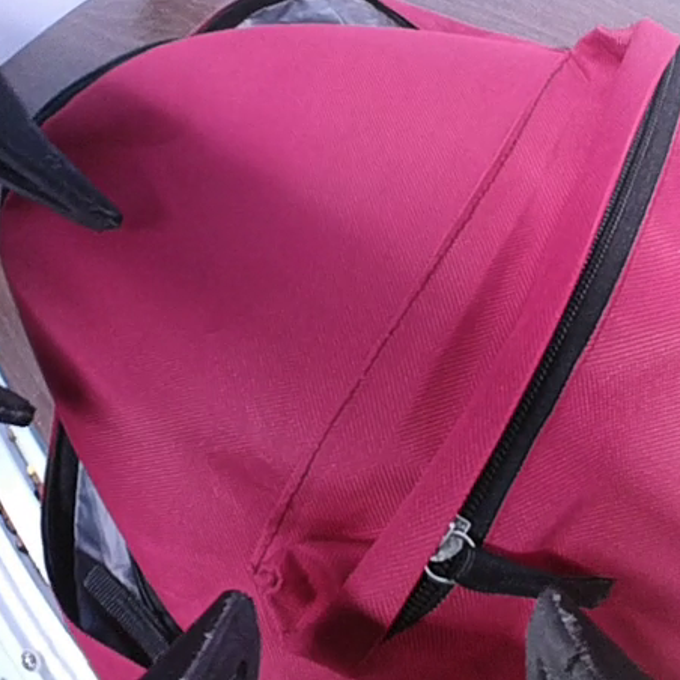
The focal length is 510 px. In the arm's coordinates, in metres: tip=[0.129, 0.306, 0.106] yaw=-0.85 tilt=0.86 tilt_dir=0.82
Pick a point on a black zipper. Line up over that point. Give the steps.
Black zipper: at (459, 563)
Where the gripper would land: (396, 611)
Gap right in the picture ~ 0.014 m
Gap up in the picture ~ 0.012 m
Picture right, in the arm's axes = (cos(yaw), sin(yaw)) = (cos(-0.85), sin(-0.85)) = (0.660, -0.751)
Picture up, in the arm's axes = (-sin(yaw), cos(yaw)) = (0.751, 0.660)
Move = gap right * picture right + gap up * picture up = 0.014 * (0.660, -0.751) + 0.012 * (0.751, 0.660) = (0.018, -0.003) m
Goal = tip + move = (0.129, 0.306) + (0.018, -0.003) = (0.147, 0.303) m
Distance to move = sqrt(0.018**2 + (-0.003)**2) = 0.018 m
Lined up already (within 0.02 m)? 0.018 < 0.02, so yes
